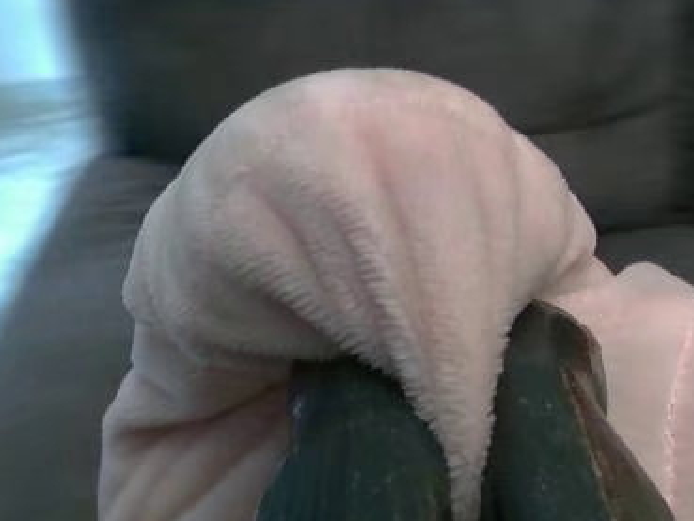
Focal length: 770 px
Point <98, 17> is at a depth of 80.1 cm.
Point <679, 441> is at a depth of 9.8 cm.
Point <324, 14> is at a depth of 80.2 cm.
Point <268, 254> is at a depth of 7.5 cm.
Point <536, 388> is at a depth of 6.6 cm.
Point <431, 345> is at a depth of 6.6 cm.
